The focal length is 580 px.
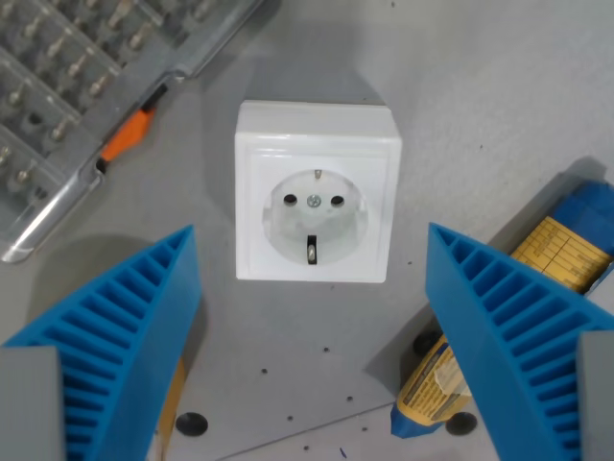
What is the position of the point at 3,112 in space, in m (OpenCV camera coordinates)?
(-0.121, -0.049, 0.231)

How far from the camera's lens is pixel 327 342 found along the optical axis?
30.7cm

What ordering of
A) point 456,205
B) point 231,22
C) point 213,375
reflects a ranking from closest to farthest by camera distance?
point 231,22 < point 456,205 < point 213,375

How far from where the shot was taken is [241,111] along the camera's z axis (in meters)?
0.233

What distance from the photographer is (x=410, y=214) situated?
0.275 m

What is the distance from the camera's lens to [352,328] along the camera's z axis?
30.4cm

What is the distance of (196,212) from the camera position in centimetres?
27.0

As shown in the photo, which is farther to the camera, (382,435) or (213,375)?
(382,435)

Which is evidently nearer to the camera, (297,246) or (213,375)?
(297,246)

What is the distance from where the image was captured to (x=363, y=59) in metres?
0.241

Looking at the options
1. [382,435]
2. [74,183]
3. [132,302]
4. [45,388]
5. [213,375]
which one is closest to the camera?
[45,388]

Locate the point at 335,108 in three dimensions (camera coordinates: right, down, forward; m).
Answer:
(0.011, -0.054, 0.244)

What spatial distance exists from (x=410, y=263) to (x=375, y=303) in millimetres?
28

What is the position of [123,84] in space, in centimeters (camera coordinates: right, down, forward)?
(-7.2, -5.9, 22.6)

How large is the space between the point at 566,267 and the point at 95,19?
217 mm

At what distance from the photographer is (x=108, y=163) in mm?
257

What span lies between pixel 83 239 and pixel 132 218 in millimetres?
26

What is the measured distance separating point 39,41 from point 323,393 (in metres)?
0.219

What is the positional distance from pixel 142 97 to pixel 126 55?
0.053ft

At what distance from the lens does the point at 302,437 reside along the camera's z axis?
0.337 meters

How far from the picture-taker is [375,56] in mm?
241

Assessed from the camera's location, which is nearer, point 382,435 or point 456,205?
point 456,205

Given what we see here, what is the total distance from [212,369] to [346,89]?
164 millimetres
